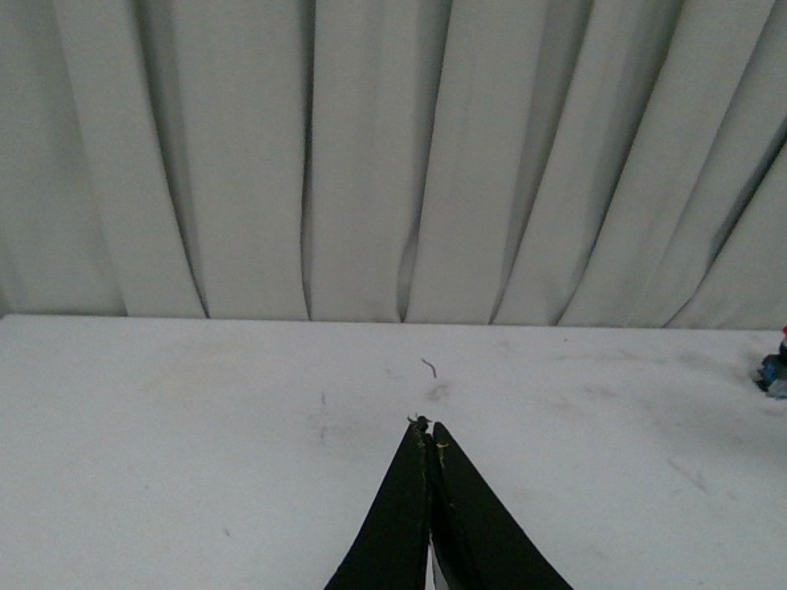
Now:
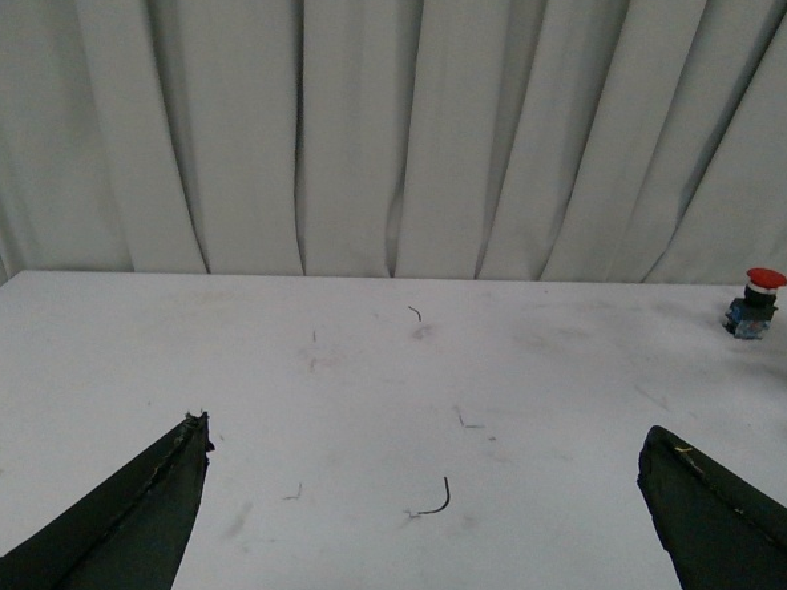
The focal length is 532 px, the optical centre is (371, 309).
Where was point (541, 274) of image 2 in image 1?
[560, 318]
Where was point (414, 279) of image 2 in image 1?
[426, 325]
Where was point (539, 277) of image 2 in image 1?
[557, 321]
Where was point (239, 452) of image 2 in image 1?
[248, 551]
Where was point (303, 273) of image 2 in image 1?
[309, 317]
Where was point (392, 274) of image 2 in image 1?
[403, 319]
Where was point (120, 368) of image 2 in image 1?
[113, 440]
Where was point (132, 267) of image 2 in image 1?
[124, 311]
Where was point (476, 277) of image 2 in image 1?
[492, 321]
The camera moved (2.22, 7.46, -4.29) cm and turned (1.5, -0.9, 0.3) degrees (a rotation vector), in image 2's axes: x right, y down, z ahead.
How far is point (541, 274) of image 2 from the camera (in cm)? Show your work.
In image 1: (560, 318)
Lens distortion: small
Without the rotation = (560, 318) rotated by (-1.5, 0.9, -0.3) degrees = (570, 331)
Parallax in y = 331 - 274 = 57 px
Pixels from centre = 331 - 309 = 22 px
Depth = (focal length * move down - pixels from centre * move ahead) / parallax = (532 * 7.46 - 22 * (-4.29)) / 57 = (3968.72 - (-94.38)) / 57 = 4063.1 / 57 = 71.3 cm
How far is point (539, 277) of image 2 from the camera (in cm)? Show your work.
In image 1: (557, 321)
Lens distortion: small
Without the rotation = (557, 321) rotated by (-1.5, 0.9, -0.3) degrees = (567, 334)
Parallax in y = 334 - 277 = 57 px
Pixels from centre = 334 - 309 = 25 px
Depth = (focal length * move down - pixels from centre * move ahead) / parallax = (532 * 7.46 - 25 * (-4.29)) / 57 = (3968.72 - (-107.25)) / 57 = 4075.97 / 57 = 71.5 cm
